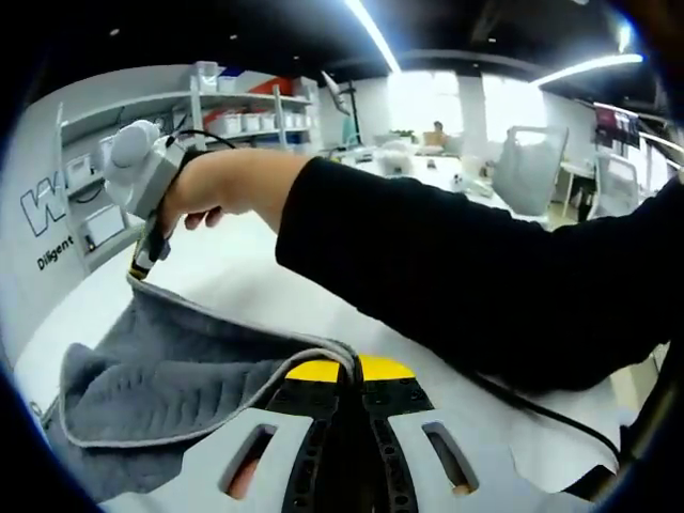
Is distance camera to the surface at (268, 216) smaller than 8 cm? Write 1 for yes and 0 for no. 0
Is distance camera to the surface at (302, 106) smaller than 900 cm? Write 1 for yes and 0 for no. 1
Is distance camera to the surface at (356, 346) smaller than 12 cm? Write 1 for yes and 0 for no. 0
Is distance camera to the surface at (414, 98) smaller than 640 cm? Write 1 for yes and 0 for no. 1
